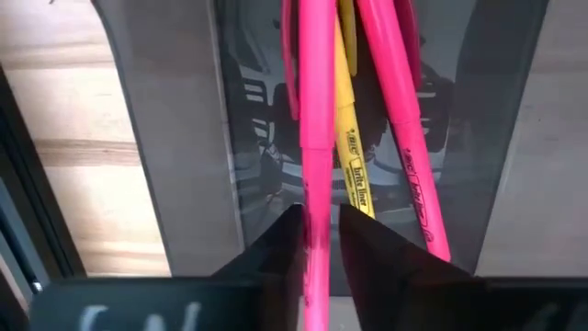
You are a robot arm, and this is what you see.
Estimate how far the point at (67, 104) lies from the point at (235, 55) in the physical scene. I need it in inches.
3.2
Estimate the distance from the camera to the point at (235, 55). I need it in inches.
4.8
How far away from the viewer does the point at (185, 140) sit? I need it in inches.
5.4
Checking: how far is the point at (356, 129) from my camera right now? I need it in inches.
4.4
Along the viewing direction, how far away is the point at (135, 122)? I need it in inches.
5.3
